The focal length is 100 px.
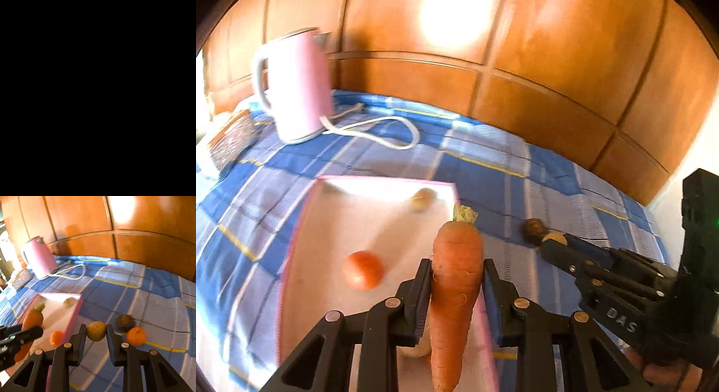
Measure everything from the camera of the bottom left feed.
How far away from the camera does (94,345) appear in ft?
0.605

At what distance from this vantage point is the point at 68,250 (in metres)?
0.532

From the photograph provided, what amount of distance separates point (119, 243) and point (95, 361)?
428 millimetres

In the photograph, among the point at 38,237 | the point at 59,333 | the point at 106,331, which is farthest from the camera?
the point at 38,237

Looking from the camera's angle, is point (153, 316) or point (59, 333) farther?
point (153, 316)

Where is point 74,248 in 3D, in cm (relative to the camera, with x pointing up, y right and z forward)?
(26.4, -13.3, 50.1)

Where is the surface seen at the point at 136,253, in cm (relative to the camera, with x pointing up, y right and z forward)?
(17.4, 16.6, 36.5)

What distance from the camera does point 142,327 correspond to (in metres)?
0.198

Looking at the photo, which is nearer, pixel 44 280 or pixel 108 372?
pixel 108 372

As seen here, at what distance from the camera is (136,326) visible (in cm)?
20.3

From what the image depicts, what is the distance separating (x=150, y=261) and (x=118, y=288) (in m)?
0.204

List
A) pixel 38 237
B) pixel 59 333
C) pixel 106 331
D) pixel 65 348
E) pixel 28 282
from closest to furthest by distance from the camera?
pixel 65 348 → pixel 106 331 → pixel 59 333 → pixel 38 237 → pixel 28 282

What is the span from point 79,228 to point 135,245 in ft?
0.932

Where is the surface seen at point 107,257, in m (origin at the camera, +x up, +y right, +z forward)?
(0.181, 0.046, 0.451)

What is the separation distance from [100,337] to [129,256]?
15.18 inches

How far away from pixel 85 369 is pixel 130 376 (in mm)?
146

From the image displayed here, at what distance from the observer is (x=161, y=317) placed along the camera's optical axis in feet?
0.658

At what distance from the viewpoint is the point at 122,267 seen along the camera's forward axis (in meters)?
0.387

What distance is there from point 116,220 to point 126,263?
193 millimetres

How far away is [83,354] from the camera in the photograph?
16.9 cm

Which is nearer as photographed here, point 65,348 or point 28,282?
point 65,348

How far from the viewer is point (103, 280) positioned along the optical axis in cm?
35.1

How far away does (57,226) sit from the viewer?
0.437m
